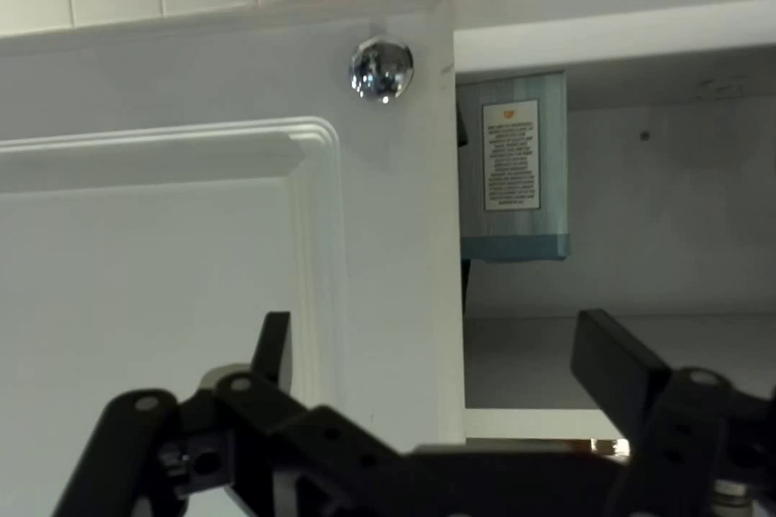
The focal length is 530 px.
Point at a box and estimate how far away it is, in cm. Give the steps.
Position in the image: (512, 179)
Opposite edges: (511, 78), (515, 261)
Span in pixels = sqrt((515 - 511)**2 + (261 - 78)**2) = 183 px
Actual span ~ 13.3 cm
Distance from the camera = focal length * actual span / span in pixels = 530 * 13.3 / 183 = 38.5 cm
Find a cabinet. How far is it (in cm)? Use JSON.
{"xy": [678, 244], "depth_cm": 53.3}
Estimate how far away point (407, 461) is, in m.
0.083
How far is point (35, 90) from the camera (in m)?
0.292
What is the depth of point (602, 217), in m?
0.542
